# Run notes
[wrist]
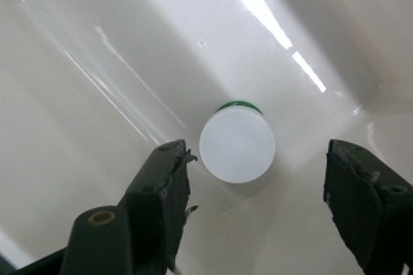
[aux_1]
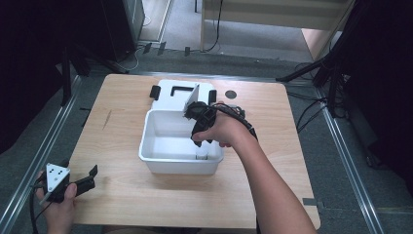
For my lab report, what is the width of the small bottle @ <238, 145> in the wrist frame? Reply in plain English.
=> Probably around 3.9 cm.
